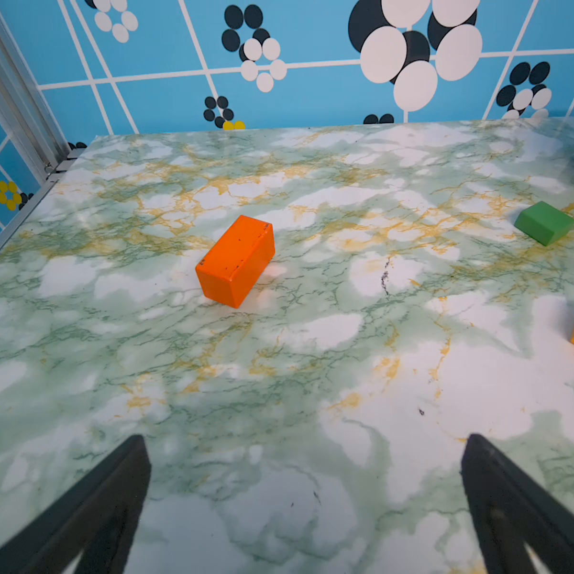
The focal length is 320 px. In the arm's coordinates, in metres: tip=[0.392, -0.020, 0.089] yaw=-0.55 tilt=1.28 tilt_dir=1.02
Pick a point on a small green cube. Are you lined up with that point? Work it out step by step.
Small green cube: pixel (542, 220)
Going straight down, the gripper lands at: (301, 517)
Gap right in the image ≈ 0.201 m
Gap up in the image ≈ 0.183 m
Image right, in the arm's axes = (cos(yaw), sin(yaw)) = (cos(-0.55), sin(-0.55)) = (0.853, -0.523)
Image up, in the arm's axes = (-sin(yaw), cos(yaw)) = (0.523, 0.853)
Move = gap right × image right + gap up × image up = 0.201 × (0.853, -0.523) + 0.183 × (0.523, 0.853) = (0.267, 0.051) m
New position = tip + move = (0.392, -0.020) + (0.267, 0.051) = (0.659, 0.031) m
Length of the move = √(0.267² + 0.051²) = 0.272 m
Lined up (within 0.02 m)? 0.272 ≥ 0.02, so no
